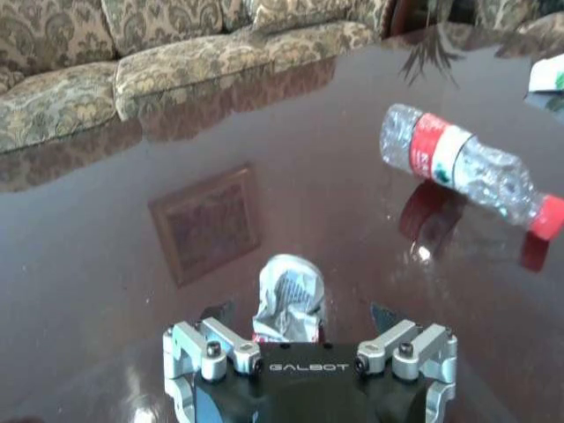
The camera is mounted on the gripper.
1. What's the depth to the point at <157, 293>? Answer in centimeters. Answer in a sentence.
In camera coordinates, the point at <157, 293> has a depth of 29.5 cm.
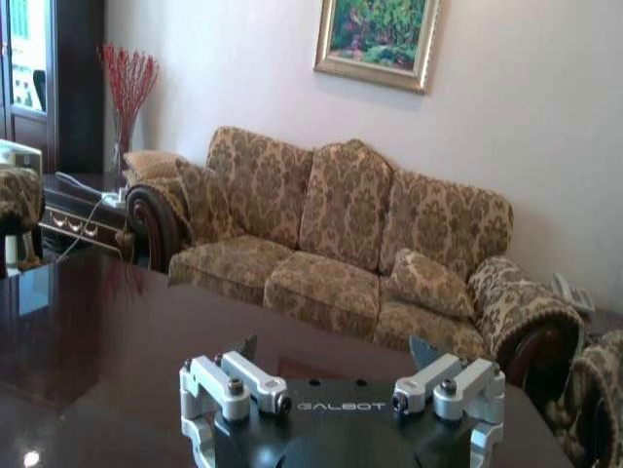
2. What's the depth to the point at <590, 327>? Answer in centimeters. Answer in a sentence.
In camera coordinates, the point at <590, 327> has a depth of 171.7 cm.
